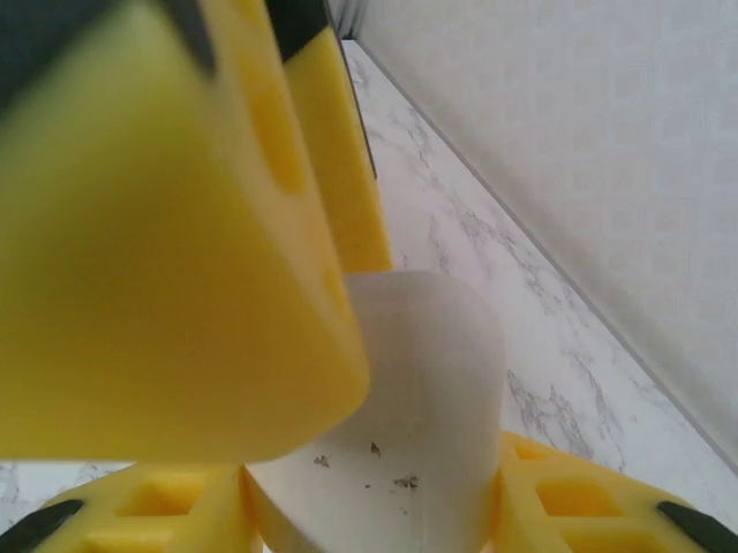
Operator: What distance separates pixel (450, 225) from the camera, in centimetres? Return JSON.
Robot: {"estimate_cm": 54.2}
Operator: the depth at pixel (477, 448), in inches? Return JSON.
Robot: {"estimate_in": 2.8}
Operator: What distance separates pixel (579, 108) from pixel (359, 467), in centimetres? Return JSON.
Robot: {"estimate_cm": 54.2}
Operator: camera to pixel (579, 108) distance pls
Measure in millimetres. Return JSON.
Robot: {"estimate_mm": 505}
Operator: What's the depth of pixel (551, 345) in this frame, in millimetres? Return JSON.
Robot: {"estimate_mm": 482}
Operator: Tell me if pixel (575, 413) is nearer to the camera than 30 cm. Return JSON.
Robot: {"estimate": false}
